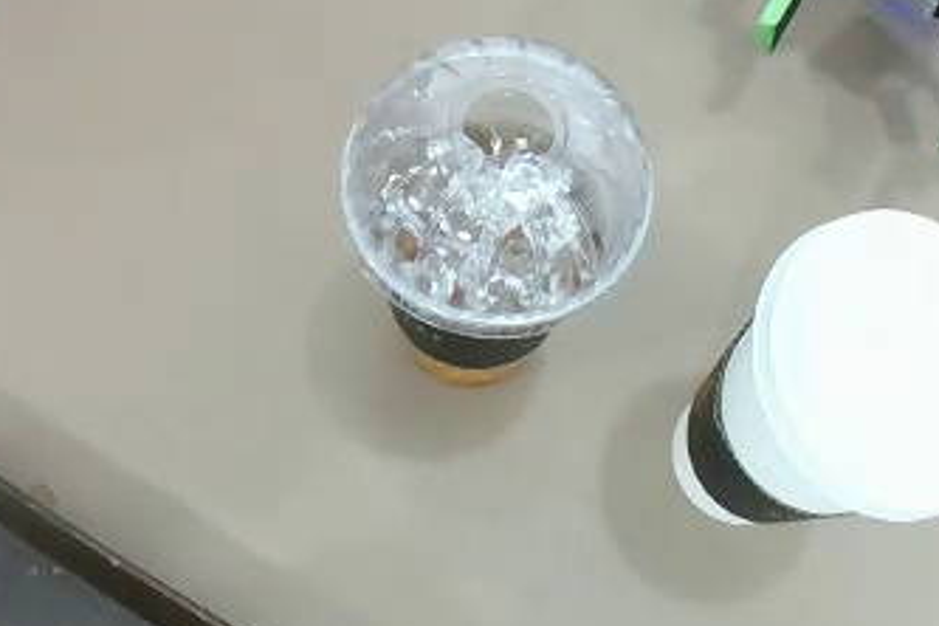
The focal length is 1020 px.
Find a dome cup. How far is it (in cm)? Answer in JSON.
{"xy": [497, 212], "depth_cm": 26.7}
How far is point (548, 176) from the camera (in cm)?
26.5
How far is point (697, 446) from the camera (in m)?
0.376
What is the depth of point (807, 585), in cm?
40.7
